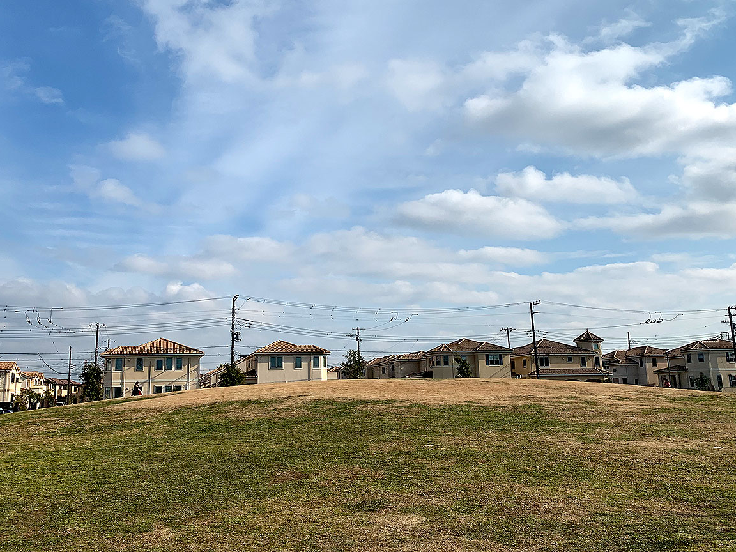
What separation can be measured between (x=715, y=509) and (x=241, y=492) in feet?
36.1

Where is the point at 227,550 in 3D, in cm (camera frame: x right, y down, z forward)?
(-269, 526, 1142)

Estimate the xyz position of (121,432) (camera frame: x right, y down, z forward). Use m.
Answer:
(-10.28, 6.54, 24.73)

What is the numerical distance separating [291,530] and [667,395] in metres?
32.2

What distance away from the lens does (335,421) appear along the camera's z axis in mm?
25520

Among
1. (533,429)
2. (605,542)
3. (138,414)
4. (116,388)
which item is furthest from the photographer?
(116,388)

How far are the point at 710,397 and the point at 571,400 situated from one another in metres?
10.8

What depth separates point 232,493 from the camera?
15.3m

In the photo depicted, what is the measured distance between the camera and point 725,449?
64.6 ft

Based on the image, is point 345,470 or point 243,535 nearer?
point 243,535

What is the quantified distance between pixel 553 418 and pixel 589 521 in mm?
13704

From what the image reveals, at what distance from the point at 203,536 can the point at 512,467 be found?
9.08 metres

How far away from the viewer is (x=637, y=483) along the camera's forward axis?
15.5m

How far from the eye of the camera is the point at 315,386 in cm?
4032

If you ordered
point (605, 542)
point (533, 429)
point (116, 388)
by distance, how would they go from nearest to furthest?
point (605, 542), point (533, 429), point (116, 388)

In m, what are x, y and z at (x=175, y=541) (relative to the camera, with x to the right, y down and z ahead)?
(-3.88, 5.35, 11.95)

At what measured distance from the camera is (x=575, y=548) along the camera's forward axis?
36.8 feet

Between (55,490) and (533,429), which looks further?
(533,429)

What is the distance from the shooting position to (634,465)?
17.5m

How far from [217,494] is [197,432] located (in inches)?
367

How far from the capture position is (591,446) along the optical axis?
2002cm

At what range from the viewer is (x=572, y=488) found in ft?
49.8

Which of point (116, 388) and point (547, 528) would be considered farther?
point (116, 388)
